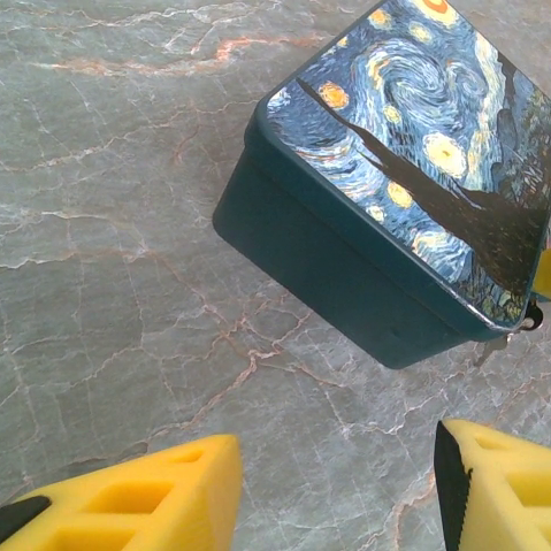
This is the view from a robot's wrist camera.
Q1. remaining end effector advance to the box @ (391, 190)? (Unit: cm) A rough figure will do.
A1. about 10 cm

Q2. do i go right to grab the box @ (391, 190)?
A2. yep

